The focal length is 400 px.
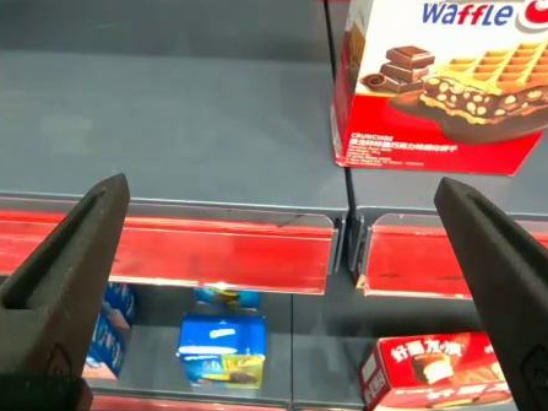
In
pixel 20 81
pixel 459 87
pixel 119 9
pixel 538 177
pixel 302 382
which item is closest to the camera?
pixel 459 87

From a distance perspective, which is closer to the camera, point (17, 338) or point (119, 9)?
point (17, 338)

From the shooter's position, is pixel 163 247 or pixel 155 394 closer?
pixel 163 247

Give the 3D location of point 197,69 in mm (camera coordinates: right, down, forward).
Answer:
(-57, -101, 294)

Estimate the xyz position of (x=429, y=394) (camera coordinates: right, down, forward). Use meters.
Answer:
(0.181, 0.220, 0.475)

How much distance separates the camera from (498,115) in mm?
200

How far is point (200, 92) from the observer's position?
27.8 centimetres

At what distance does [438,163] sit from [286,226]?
0.306ft

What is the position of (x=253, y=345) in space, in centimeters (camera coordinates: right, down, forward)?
(-2.5, 16.2, 46.4)

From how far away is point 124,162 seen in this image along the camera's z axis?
0.233 m

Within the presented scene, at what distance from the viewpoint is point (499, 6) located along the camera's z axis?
160mm

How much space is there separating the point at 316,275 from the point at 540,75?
0.142 m

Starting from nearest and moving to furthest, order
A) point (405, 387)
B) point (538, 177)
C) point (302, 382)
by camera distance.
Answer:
point (538, 177) < point (405, 387) < point (302, 382)

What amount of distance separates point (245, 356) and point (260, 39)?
13.30 inches

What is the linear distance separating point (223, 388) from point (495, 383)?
13.23 inches

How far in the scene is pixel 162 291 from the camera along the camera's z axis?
62.4 cm

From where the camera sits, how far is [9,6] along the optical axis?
0.347 m

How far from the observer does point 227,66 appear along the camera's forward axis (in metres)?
0.298

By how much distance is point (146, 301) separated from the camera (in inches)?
24.21

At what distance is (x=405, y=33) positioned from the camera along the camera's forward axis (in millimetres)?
171

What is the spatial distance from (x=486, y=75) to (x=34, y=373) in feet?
0.658

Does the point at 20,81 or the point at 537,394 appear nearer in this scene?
the point at 537,394

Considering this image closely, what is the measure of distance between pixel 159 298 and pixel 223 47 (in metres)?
0.430
